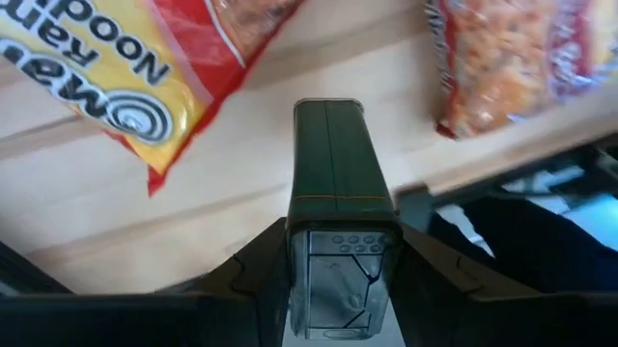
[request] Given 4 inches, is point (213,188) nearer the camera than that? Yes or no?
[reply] No
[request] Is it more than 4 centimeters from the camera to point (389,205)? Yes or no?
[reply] Yes
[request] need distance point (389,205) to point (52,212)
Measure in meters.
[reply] 0.193 meters
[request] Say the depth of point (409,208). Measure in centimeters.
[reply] 23.7 centimeters
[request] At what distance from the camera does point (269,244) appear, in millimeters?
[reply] 81 millimeters
